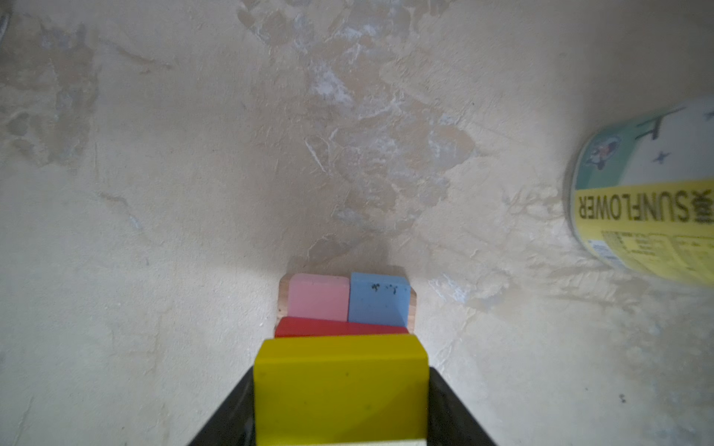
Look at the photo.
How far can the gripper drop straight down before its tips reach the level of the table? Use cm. To bring its tips level with the table, the hand must descend 5.6 cm.
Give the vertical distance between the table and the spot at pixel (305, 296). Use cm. Measured up from the table, the spot at pixel (305, 296) is at 3.0 cm.
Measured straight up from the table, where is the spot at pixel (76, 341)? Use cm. Relative to the table, the height of the spot at pixel (76, 341) is 0.0 cm.
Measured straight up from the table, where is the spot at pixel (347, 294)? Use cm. Relative to the table, the height of the spot at pixel (347, 294) is 2.9 cm.
